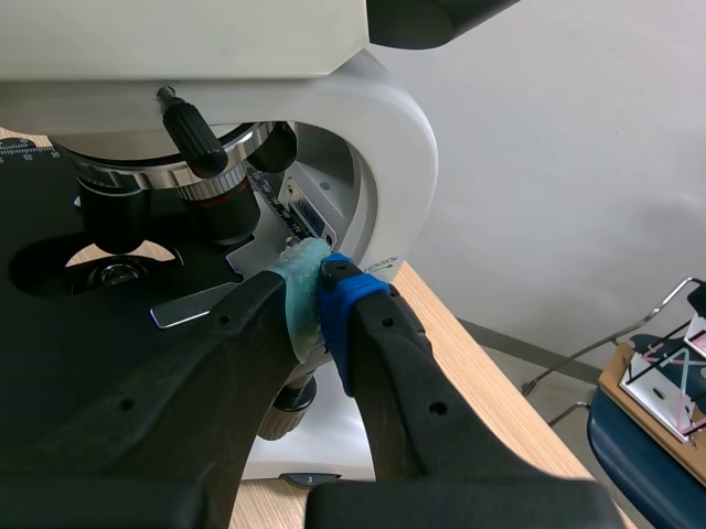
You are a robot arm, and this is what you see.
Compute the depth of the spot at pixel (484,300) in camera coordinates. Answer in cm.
Its depth is about 135.4 cm.
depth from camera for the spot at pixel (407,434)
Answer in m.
The depth is 0.062 m.
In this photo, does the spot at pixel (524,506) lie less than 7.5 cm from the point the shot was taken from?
Yes
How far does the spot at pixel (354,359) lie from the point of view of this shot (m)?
Depth: 0.103 m.
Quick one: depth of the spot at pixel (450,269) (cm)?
127.6 cm from the camera.
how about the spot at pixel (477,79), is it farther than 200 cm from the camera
No
